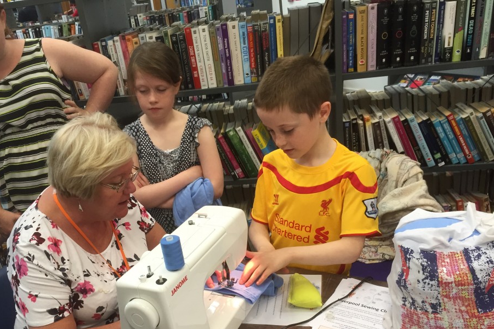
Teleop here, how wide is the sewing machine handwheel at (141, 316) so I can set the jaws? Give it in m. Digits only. 0.07
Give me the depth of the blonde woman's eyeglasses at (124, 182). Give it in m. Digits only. 1.42
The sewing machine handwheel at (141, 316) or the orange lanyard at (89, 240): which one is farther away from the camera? orange lanyard
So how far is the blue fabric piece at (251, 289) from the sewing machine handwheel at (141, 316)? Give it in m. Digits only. 0.32
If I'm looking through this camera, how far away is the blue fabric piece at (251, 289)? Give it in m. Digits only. 1.39
